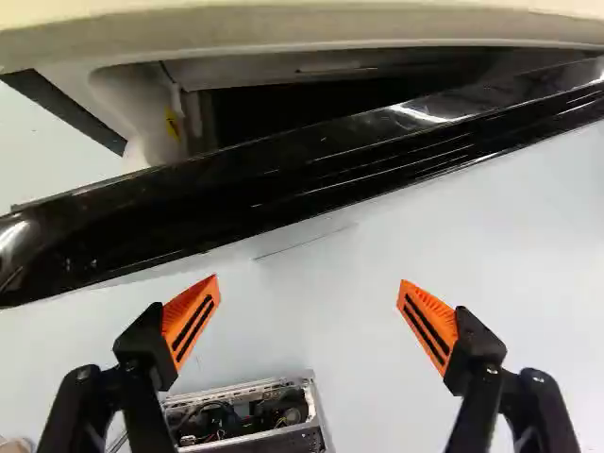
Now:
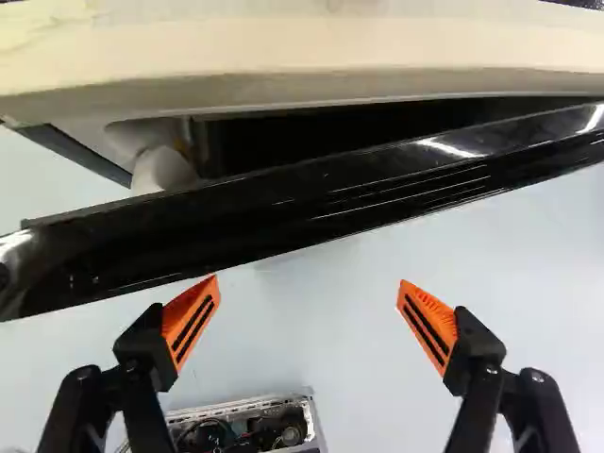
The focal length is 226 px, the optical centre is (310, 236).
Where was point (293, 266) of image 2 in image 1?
[292, 253]
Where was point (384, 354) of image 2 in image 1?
[383, 338]
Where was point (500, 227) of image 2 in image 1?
[500, 212]
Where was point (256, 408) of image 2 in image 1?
[257, 391]
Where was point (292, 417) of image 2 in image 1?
[293, 399]
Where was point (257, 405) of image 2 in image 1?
[258, 388]
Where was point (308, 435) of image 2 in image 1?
[309, 416]
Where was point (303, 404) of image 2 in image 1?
[304, 386]
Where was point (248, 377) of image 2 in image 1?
[250, 361]
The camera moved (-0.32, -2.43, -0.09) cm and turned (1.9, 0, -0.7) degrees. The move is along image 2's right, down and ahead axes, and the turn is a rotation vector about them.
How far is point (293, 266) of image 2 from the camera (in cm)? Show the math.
Same point in image 1: (292, 253)
Lens distortion: small
Without the rotation = (292, 253) rotated by (-1.9, 0, 0.7) degrees = (292, 260)
Parallax in y = 260 - 266 = -6 px, too small to triangulate
Estimated depth ≈ 86.6 cm
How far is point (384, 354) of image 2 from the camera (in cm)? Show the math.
Same point in image 1: (383, 338)
Lens distortion: small
Without the rotation = (383, 338) rotated by (-1.9, 0, 0.7) degrees = (383, 348)
Parallax in y = 348 - 354 = -6 px, too small to triangulate
Estimated depth ≈ 88.7 cm
